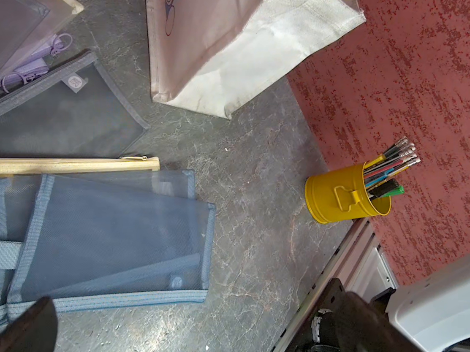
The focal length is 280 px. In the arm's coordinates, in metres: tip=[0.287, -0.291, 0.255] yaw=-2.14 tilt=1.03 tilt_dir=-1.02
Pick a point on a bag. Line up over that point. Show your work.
Bag: pixel (239, 20)
Spot straight below the gripper: (55, 289)
Gap right in the picture ~ 0.102 m
Gap up in the picture ~ 0.238 m
Picture right, in the arm's axes = (cos(yaw), sin(yaw)) = (cos(-2.14), sin(-2.14)) = (-0.539, -0.842)
Picture up, in the arm's axes = (-sin(yaw), cos(yaw)) = (0.842, -0.539)
Move = gap right * picture right + gap up * picture up = 0.102 * (-0.539, -0.842) + 0.238 * (0.842, -0.539) = (0.145, -0.214) m
Goal = tip + move = (0.287, -0.291) + (0.145, -0.214) = (0.432, -0.505) m
Distance to move = sqrt(0.145**2 + (-0.214)**2) = 0.258 m
Lined up before moving (within 0.02 m)? 0.258 >= 0.02, so no
